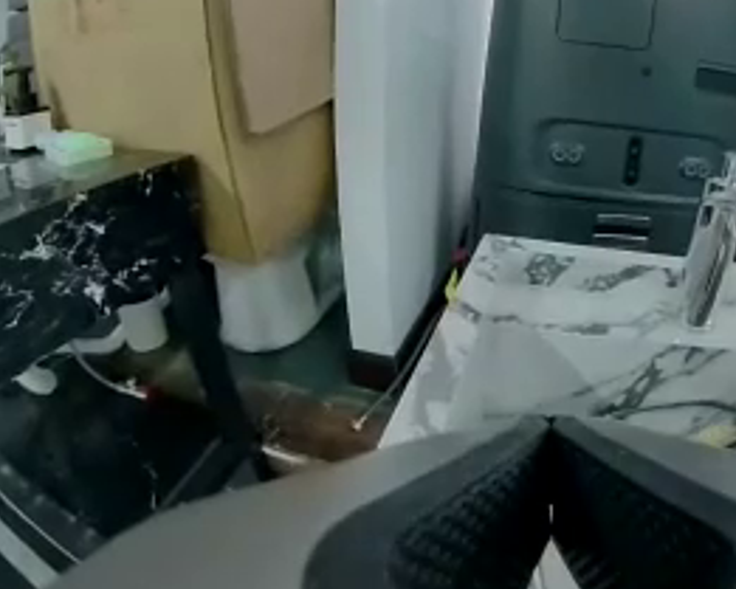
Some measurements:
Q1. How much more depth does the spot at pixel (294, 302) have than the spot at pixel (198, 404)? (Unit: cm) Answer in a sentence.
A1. Along the optical axis, the spot at pixel (294, 302) is offset behind the spot at pixel (198, 404) by 21 cm.

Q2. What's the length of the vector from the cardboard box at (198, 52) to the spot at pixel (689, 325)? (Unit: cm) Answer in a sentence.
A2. distance from the cardboard box at (198, 52) to the spot at pixel (689, 325) is roughly 65 cm

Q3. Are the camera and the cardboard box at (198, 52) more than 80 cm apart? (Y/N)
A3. N.

